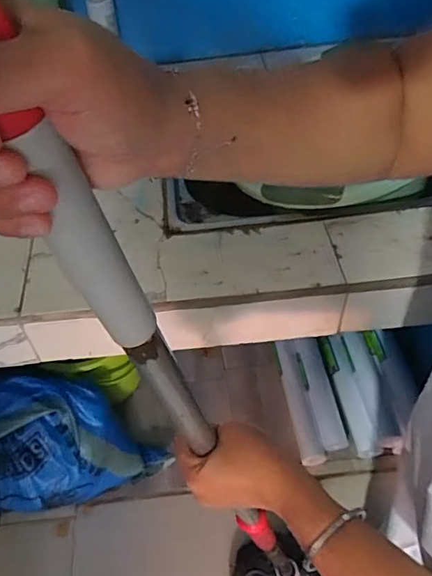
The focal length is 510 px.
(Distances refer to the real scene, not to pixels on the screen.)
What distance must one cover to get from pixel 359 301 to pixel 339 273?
0.135ft

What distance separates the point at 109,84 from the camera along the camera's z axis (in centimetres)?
15.9

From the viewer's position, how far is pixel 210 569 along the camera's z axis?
1.21 metres

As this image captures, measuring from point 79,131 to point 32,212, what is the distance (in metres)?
0.04

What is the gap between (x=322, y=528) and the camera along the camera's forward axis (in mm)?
395

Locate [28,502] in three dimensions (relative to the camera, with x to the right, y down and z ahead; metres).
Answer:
(-0.396, 0.440, 1.058)

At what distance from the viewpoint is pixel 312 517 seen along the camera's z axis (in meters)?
0.40

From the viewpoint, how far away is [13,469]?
41.06 inches

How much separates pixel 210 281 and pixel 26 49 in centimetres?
49.7

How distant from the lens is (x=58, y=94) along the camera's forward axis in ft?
0.50

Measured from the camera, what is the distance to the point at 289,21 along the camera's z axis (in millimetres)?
935

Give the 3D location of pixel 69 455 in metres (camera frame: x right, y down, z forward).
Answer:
(-0.315, 0.345, 1.069)

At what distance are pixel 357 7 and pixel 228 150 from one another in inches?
34.06

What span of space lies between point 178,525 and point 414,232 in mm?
928

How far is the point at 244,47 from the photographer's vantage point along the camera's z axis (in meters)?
0.96

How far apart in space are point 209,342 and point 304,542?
323 mm

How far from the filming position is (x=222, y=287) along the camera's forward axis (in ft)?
2.07

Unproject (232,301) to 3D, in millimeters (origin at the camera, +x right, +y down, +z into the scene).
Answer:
(15, 14, 626)
